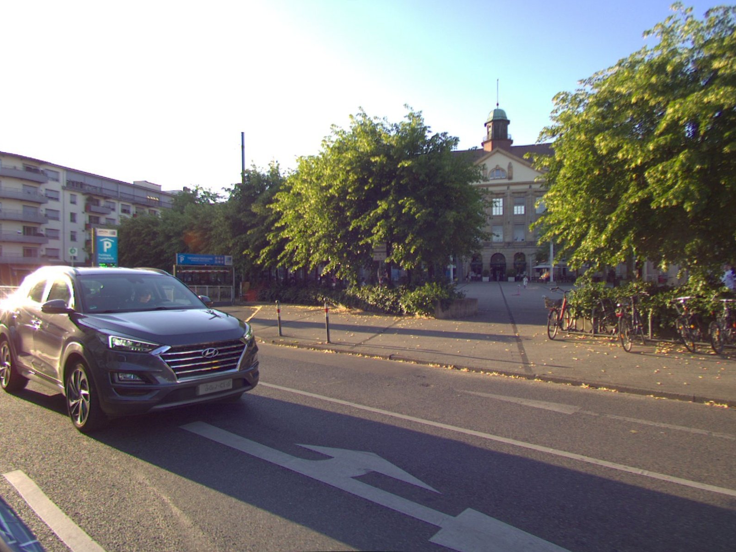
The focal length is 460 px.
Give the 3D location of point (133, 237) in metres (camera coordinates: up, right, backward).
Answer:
(3.55, -22.03, -42.43)

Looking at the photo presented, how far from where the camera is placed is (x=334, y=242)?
20.4m

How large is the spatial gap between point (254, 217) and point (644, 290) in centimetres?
2167

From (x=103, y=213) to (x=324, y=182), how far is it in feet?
227

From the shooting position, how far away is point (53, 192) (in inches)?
2622

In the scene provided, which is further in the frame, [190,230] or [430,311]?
[190,230]

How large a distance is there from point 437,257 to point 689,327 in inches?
335

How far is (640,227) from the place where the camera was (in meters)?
10.1

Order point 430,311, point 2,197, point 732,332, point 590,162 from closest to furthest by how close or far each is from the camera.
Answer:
point 732,332
point 590,162
point 430,311
point 2,197

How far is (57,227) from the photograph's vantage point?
6722 centimetres

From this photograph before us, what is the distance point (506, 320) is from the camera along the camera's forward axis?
1494cm

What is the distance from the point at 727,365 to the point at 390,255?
41.6 feet

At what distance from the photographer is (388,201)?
16271 mm

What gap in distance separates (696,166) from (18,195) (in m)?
75.9

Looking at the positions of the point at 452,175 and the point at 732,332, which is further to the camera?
the point at 452,175

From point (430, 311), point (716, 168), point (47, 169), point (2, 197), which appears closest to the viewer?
point (716, 168)

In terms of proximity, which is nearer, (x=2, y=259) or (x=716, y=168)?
(x=716, y=168)

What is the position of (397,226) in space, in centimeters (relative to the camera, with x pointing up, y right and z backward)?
(174, 106, -1652)

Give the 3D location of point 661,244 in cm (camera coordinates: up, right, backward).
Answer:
(67, 657, -1048)

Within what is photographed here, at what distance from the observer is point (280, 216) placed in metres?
24.5

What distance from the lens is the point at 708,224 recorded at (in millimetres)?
9998

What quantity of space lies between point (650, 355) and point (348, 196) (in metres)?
11.4

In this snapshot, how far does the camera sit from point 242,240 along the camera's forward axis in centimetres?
2700
